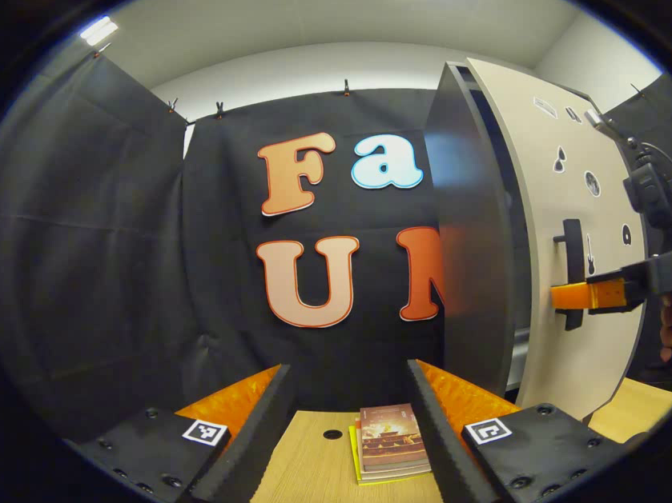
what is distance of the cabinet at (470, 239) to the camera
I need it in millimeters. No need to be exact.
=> 423
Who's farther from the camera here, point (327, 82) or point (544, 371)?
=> point (327, 82)
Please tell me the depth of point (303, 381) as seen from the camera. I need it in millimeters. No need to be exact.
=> 756
